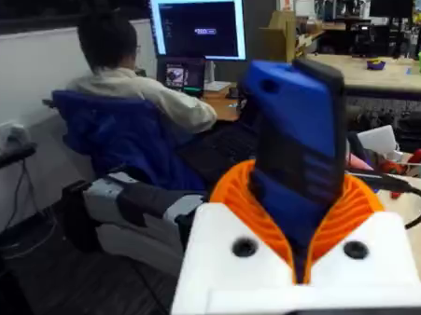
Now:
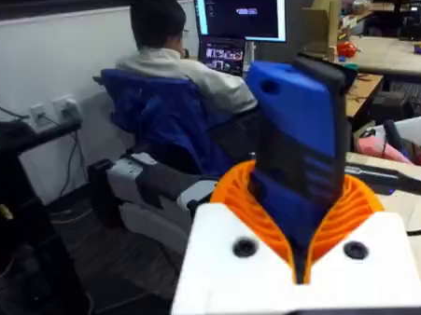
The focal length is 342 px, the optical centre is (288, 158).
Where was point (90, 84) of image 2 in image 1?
[39, 107]
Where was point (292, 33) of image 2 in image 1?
[251, 51]
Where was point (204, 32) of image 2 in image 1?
[162, 52]
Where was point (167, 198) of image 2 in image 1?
[152, 215]
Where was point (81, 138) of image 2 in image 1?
[30, 166]
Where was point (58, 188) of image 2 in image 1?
[5, 220]
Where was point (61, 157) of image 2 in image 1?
[7, 188]
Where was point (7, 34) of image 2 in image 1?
out of view
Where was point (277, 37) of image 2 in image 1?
[237, 56]
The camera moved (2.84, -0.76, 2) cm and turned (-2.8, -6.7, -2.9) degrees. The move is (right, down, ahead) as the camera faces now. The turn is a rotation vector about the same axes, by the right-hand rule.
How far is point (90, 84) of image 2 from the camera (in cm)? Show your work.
Match in image 1: (39, 107)
Lens distortion: small
Without the rotation = (39, 107) rotated by (2.8, 6.7, 2.9) degrees = (97, 83)
Parallax in x = 97 - 90 = 7 px, too small to triangulate
Depth ~ 215.4 cm
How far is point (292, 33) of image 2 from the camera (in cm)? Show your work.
Match in image 1: (251, 51)
Lens distortion: small
Without the rotation = (251, 51) rotated by (2.8, 6.7, 2.9) degrees = (297, 32)
Parallax in x = 297 - 292 = 5 px, too small to triangulate
Depth ~ 219.5 cm
